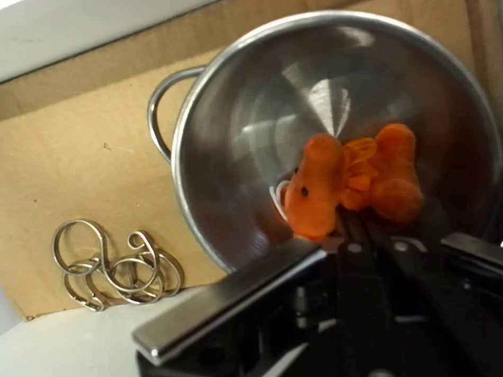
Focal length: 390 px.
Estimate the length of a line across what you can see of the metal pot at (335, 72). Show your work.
True size ≈ 16.0 cm
Edge pixels: (163, 156), (491, 112)
Size in pixels = √((491 − 163)² + (156 − 112)²) = 331 px
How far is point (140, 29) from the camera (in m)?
0.19
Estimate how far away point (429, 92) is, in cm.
15.8
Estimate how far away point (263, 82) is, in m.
0.17
